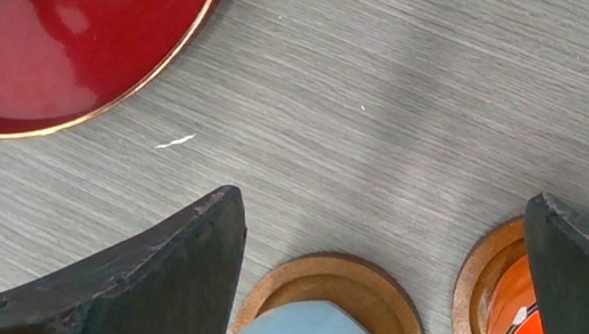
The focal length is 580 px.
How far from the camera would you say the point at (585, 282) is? 10 centimeters
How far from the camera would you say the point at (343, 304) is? 32 centimeters
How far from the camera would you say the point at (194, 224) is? 12 centimeters
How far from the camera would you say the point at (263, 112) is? 33 centimeters
